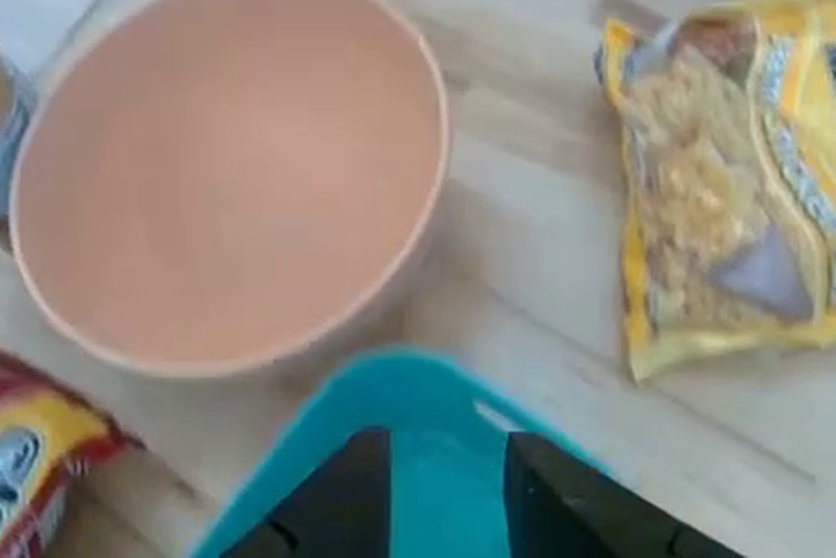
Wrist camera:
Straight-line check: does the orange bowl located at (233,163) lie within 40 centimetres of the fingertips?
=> yes
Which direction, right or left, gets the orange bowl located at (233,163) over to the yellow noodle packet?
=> right
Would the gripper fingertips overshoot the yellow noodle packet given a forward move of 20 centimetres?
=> yes
